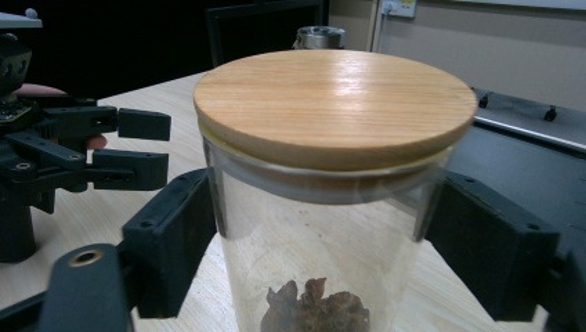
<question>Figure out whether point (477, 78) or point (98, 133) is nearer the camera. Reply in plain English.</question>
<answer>Point (98, 133) is the nearer one.</answer>
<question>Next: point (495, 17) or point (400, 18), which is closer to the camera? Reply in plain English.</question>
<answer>Closer: point (495, 17)</answer>
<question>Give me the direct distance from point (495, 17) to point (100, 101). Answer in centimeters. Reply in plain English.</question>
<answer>Just about 150.5 cm.</answer>
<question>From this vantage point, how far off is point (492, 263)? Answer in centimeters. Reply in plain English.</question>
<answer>7.1 cm, roughly.</answer>
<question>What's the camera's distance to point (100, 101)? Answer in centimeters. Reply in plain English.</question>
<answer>Roughly 45.6 cm from the viewpoint.</answer>
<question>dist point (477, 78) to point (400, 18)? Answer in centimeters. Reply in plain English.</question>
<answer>Around 48.0 cm, point to point.</answer>
